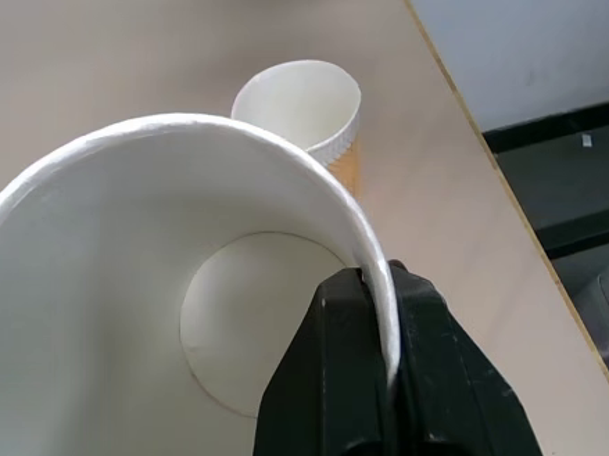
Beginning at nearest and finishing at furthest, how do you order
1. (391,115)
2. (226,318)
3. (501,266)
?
(226,318)
(501,266)
(391,115)

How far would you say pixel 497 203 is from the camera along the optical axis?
0.335 metres

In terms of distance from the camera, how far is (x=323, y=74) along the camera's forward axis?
306 mm

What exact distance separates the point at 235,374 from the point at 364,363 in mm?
82

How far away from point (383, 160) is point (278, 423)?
320mm

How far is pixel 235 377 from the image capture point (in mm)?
139

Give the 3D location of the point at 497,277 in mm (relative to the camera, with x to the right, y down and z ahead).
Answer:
(110, 29, 309)

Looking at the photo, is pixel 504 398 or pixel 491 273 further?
pixel 491 273

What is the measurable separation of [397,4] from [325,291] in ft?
1.425

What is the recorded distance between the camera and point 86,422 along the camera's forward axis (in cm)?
10.2

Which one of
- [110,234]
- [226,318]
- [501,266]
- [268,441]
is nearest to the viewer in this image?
[268,441]

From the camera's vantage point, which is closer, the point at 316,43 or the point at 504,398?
the point at 504,398

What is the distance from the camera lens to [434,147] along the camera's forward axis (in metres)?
0.366

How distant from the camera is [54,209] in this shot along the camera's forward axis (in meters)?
0.080

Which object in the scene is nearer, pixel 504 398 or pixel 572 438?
pixel 504 398

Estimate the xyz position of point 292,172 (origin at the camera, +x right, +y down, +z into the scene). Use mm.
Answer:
(-2, -8, 76)

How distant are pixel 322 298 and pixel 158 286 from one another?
2.70 inches

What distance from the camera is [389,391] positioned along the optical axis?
0.064 meters

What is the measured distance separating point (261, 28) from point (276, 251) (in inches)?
14.91

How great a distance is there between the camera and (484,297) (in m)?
0.303

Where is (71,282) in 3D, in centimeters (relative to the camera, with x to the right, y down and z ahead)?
(-4.2, 1.0, 9.8)

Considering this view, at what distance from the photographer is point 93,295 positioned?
10.8 centimetres
